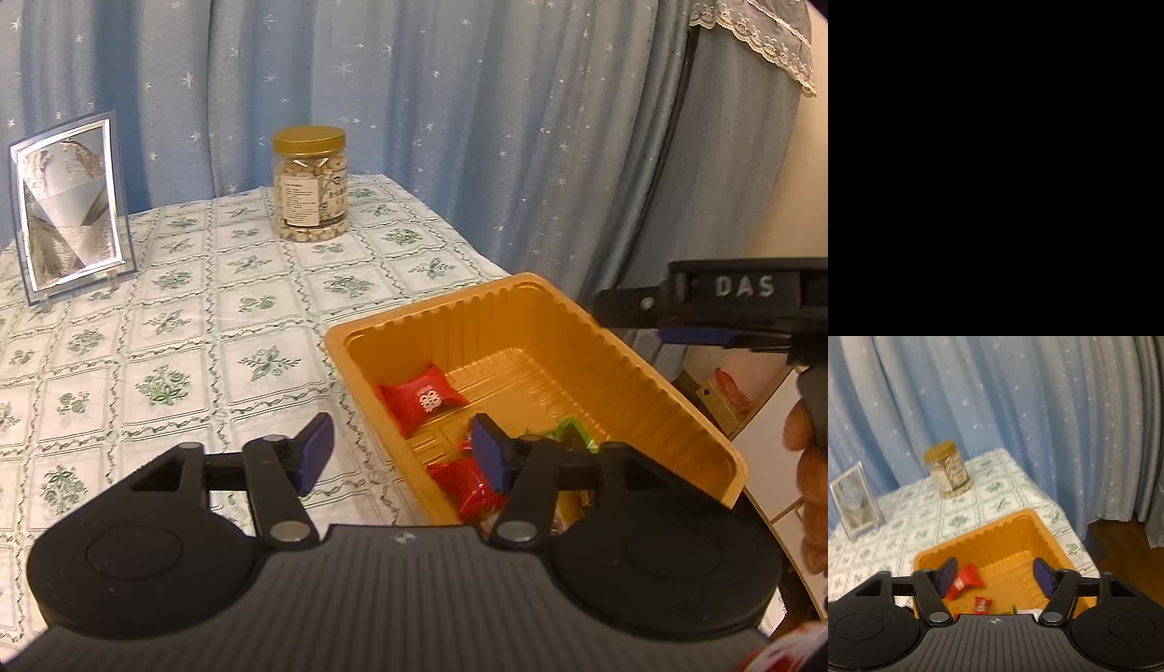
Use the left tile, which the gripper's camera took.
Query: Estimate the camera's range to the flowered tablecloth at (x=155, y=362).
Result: 31 centimetres.
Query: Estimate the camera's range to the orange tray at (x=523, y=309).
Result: 35 centimetres.
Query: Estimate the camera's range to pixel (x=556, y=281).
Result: 127 centimetres.
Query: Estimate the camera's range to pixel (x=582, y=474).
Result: 8 centimetres.
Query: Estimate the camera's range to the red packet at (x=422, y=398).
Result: 28 centimetres.
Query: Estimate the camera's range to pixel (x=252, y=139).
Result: 63 centimetres.
